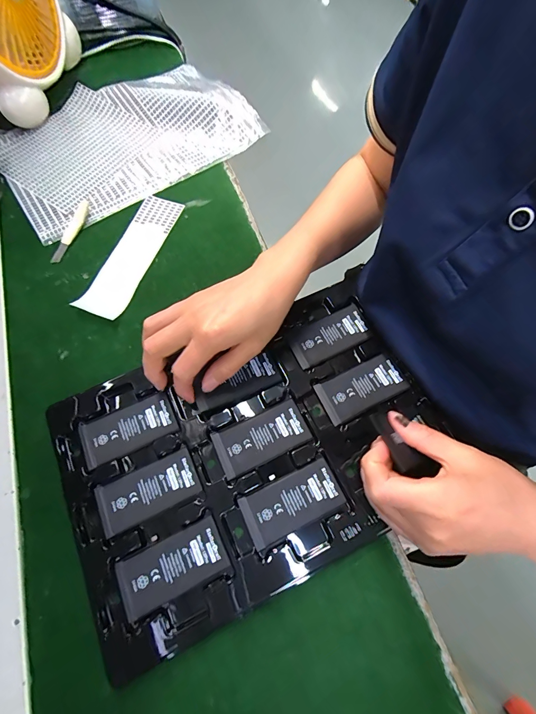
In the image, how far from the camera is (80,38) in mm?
561

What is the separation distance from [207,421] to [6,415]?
19.3cm

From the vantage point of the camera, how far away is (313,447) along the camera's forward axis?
311 millimetres

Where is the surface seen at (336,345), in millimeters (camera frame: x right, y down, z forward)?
(71, -12, 350)

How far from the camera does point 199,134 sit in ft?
1.578

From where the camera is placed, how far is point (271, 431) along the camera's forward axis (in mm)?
318

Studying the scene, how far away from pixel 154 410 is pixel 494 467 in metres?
0.282

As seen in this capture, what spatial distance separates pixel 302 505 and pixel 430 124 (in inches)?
11.81

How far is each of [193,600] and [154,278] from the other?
1.032ft

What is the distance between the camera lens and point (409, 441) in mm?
257

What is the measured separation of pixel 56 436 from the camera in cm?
31.4

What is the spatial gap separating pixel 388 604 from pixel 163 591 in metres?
0.179

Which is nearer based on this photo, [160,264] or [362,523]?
[362,523]

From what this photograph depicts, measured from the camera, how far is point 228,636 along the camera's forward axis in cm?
25.9

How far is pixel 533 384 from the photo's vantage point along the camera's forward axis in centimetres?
21.1

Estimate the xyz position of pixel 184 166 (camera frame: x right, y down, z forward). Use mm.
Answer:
(-113, -259, 464)

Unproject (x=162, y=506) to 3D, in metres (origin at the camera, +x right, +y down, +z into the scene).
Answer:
(-0.091, 0.128, 0.294)

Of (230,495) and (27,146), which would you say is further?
(27,146)

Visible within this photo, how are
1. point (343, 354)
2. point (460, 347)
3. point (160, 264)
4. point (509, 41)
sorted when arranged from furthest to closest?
point (160, 264)
point (343, 354)
point (460, 347)
point (509, 41)

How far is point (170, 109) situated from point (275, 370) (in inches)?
16.87

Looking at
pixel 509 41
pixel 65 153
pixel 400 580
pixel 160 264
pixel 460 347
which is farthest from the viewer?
pixel 65 153

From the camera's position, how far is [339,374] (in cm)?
33.9
